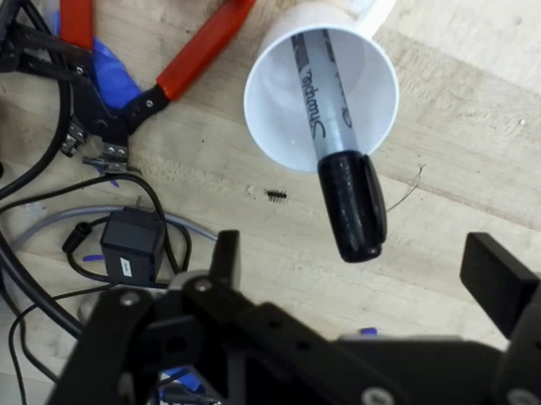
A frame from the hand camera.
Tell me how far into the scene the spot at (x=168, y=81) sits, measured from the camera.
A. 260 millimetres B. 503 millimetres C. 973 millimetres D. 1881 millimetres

A

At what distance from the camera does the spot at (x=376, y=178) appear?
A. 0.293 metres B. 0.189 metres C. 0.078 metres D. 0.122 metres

B

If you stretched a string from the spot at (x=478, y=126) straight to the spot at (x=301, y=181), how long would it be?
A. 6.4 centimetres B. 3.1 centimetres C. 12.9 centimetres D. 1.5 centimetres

C

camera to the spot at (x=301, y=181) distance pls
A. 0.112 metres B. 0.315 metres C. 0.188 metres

B

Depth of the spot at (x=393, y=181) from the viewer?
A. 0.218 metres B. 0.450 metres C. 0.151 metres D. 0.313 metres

D

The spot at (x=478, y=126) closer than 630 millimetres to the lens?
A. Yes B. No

A

